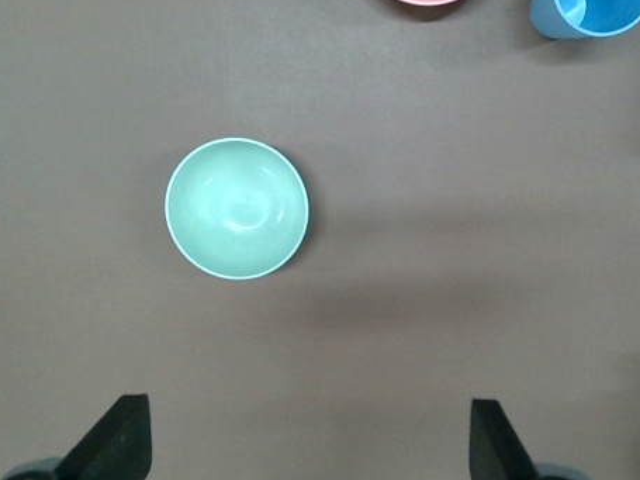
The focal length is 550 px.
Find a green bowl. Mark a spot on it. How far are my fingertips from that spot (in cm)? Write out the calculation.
Where the fingertips would meet: at (315, 410), depth ≈ 16.4 cm
Green bowl: at (237, 196), depth ≈ 55.8 cm
Ahead = object depth − fingertip depth = 55.8 − 16.4 = 39.4 cm
Right of the fingertips ≈ -10.6 cm
Down from the fingertips ≈ -7.6 cm
Straight-line distance = √(ahead² + right² + down²) = √(39.4² + (-10.6)² + (-7.6)²) = 41.5 cm
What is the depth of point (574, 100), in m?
0.540
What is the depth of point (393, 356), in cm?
58.6
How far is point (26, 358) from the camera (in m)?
0.594
